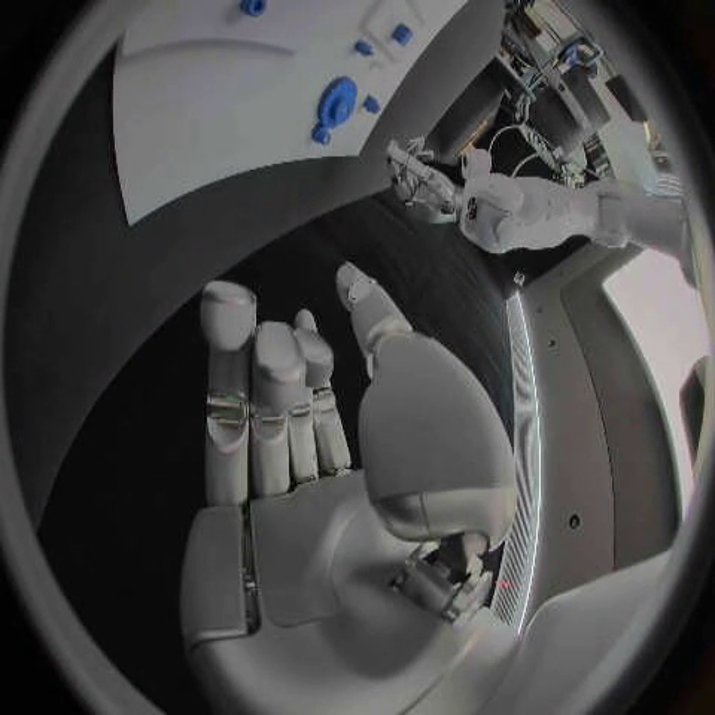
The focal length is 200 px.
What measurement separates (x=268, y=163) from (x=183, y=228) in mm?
115

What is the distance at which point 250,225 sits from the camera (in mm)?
255

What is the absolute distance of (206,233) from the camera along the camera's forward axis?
185 mm

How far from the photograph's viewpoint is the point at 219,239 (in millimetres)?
215

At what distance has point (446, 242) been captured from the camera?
1.894 m

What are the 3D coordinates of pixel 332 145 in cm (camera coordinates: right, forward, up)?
(-3.0, 25.0, 26.8)

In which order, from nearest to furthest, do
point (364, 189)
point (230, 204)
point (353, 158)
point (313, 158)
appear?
1. point (230, 204)
2. point (313, 158)
3. point (353, 158)
4. point (364, 189)

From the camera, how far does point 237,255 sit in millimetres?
279

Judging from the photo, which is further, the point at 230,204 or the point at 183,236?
the point at 230,204

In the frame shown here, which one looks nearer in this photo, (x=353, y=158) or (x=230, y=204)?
(x=230, y=204)

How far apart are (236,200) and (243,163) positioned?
46 mm

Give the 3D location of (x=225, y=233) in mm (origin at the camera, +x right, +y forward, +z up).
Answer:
(-169, 218, 133)

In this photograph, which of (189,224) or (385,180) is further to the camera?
(385,180)

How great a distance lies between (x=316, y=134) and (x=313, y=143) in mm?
26

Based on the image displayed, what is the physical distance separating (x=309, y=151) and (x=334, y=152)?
0.232ft

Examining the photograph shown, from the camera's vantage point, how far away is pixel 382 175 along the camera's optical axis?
0.546 m

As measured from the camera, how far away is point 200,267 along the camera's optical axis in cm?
21.5

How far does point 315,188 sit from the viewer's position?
32.5 cm

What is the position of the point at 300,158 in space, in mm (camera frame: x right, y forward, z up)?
(-71, 222, 220)

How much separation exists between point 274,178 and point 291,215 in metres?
0.116

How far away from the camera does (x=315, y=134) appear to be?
195 mm

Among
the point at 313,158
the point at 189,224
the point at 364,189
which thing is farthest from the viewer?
the point at 364,189

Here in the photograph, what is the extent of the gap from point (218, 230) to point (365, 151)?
336mm
